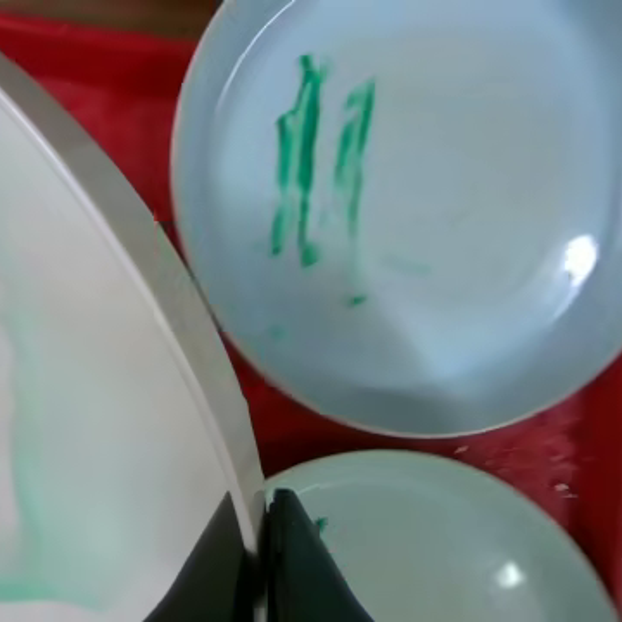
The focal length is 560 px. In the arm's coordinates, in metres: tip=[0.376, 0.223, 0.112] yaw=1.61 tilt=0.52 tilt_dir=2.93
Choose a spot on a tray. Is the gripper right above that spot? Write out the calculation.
Tray: at (109, 71)
Where the gripper would land: (218, 426)
Error right in the picture ≈ -0.042 m
Error up in the picture ≈ 0.131 m
Picture right, in the arm's axes = (cos(yaw), sin(yaw)) = (cos(1.61), sin(1.61)) = (-0.039, 0.999)
Picture up, in the arm's axes = (-sin(yaw), cos(yaw)) = (-0.999, -0.039)
Move = error right × picture right + error up × picture up = -0.042 × (-0.039, 0.999) + 0.131 × (-0.999, -0.039) = (-0.129, -0.047) m
New position = tip + move = (0.376, 0.223) + (-0.129, -0.047) = (0.247, 0.176) m
Distance to move = √((-0.129)² + (-0.047)²) = 0.137 m
Lined up (within 0.02 m)? 0.137 ≥ 0.02, so no
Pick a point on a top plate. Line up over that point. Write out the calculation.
Top plate: at (434, 145)
Where the gripper would land: (218, 426)
Error right in the picture ≈ 0.080 m
Error up in the picture ≈ 0.105 m
Picture right, in the arm's axes = (cos(yaw), sin(yaw)) = (cos(1.61), sin(1.61)) = (-0.039, 0.999)
Picture up, in the arm's axes = (-sin(yaw), cos(yaw)) = (-0.999, -0.039)
Move = error right × picture right + error up × picture up = 0.080 × (-0.039, 0.999) + 0.105 × (-0.999, -0.039) = (-0.108, 0.076) m
New position = tip + move = (0.376, 0.223) + (-0.108, 0.076) = (0.268, 0.299) m
Distance to move = √((-0.108)² + 0.076²) = 0.132 m
Lined up before moving (within 0.02 m)? 0.132 ≥ 0.02, so no
